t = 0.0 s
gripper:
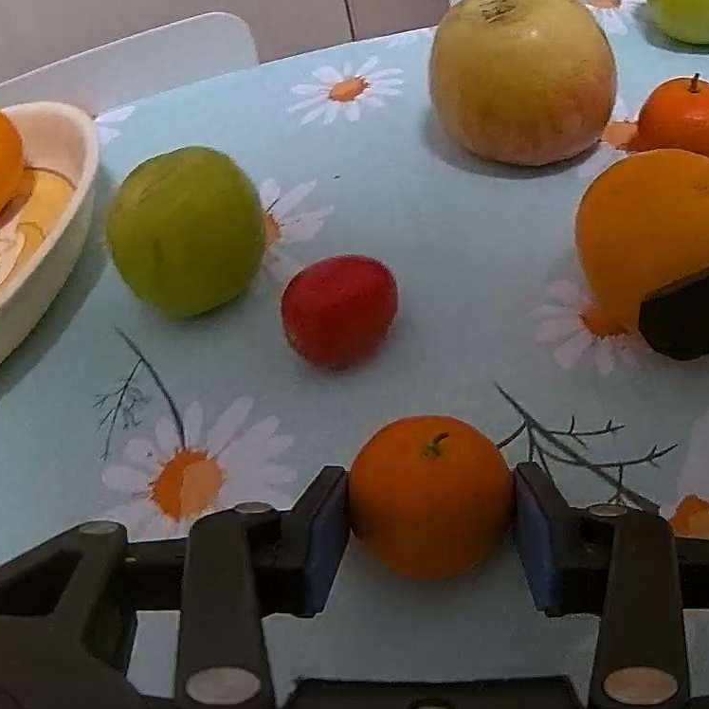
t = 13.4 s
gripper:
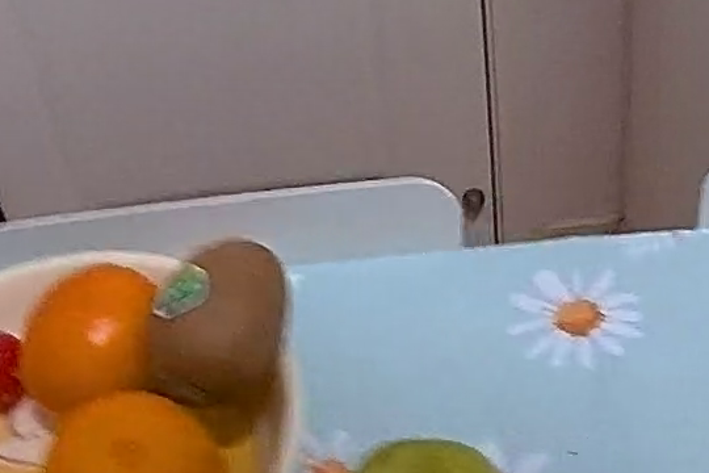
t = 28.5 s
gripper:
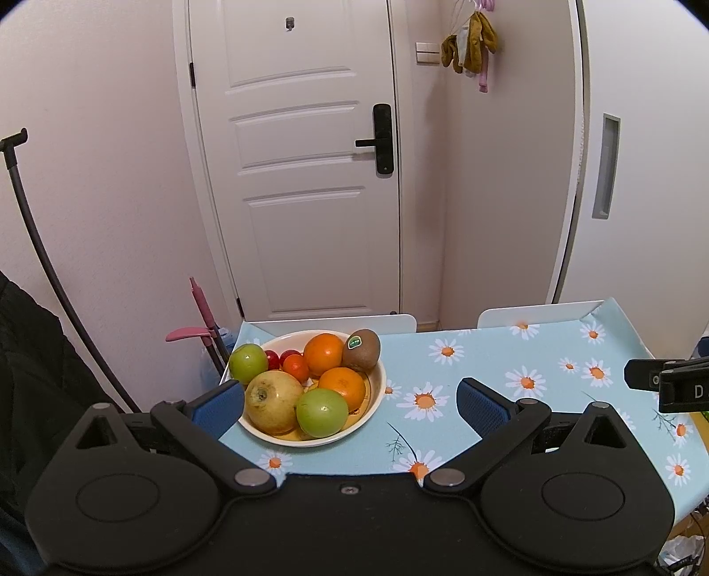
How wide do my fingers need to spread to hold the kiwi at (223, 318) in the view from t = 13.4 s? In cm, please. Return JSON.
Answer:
{"value_cm": 4.3}
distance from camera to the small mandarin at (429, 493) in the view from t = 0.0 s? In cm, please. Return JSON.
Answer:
{"value_cm": 13.6}
